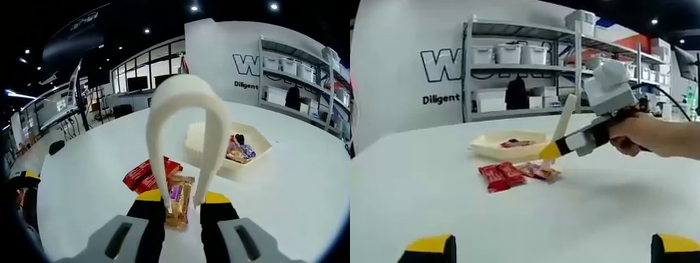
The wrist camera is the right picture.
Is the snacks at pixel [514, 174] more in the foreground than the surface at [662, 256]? No
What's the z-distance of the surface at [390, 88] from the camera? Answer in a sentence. The depth of the surface at [390, 88] is 218.7 cm.
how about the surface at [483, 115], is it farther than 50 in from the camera Yes
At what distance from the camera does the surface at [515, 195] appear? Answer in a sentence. The surface at [515, 195] is at a depth of 32.4 cm.
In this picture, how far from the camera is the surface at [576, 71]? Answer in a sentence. In camera coordinates, the surface at [576, 71] has a depth of 245.6 cm.
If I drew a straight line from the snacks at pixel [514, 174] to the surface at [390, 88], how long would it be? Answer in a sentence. The distance separating the snacks at pixel [514, 174] and the surface at [390, 88] is roughly 264.2 cm.
